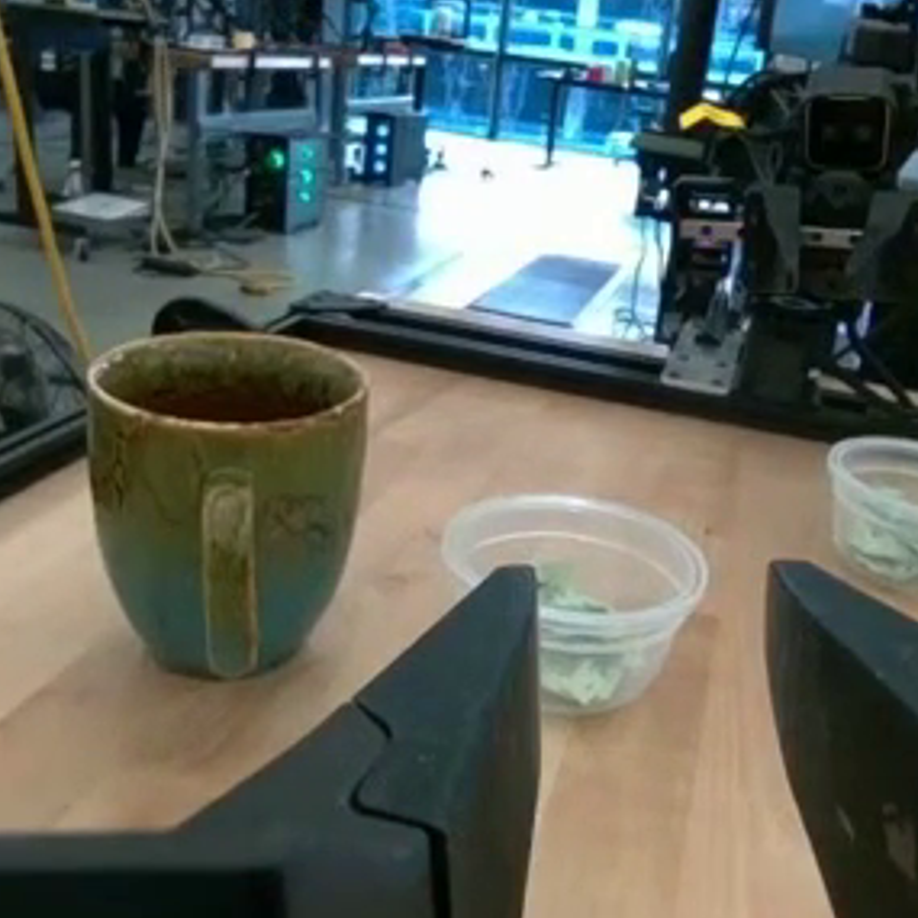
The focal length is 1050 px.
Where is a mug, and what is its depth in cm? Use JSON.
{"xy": [236, 513], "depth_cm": 34.2}
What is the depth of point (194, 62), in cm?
401.9
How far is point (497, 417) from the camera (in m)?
0.707
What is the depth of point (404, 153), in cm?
486.9
